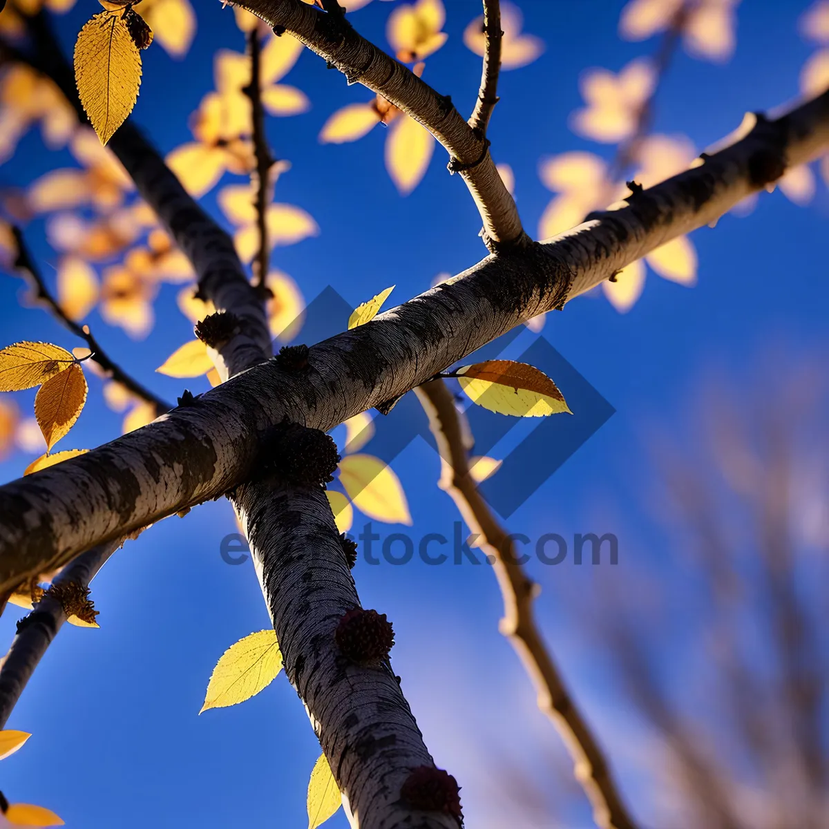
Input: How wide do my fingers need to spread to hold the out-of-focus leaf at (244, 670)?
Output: ~22 millimeters
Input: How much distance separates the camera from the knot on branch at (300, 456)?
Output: ~293 millimeters
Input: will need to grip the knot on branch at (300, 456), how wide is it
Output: ~28 millimeters
